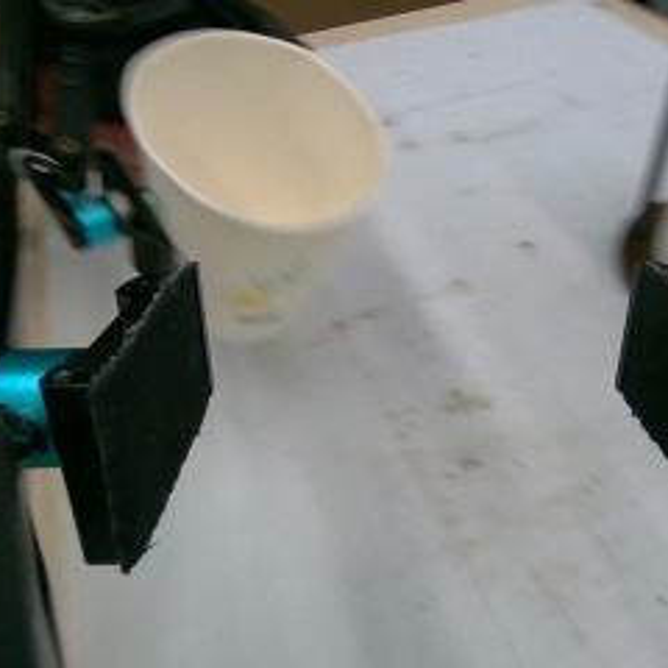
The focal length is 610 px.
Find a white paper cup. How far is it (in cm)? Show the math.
Location: (257, 132)
Edges: (159, 211), (377, 120)
Size in pixels = sqrt((377 - 159)^2 + (211 - 120)^2) = 236 px
Real size: about 7.7 cm
Distance = focal length * real size / size in pixels = 610 * 7.7 / 236 = 19.9 cm
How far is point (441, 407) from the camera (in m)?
0.268
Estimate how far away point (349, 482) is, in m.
0.246
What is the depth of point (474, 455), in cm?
25.2
